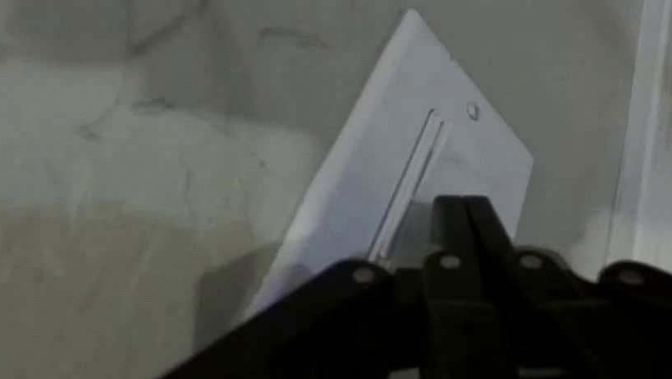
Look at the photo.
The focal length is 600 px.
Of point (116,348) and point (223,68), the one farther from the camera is point (223,68).
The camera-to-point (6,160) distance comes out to 11.4 cm.
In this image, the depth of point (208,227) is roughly 13.9 cm.
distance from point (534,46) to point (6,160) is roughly 21.7 cm
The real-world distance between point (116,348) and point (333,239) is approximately 6.2 cm.
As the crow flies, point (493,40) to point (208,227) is 15.3 cm.
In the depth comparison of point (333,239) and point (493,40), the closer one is point (333,239).
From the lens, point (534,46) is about 26.2 cm away.
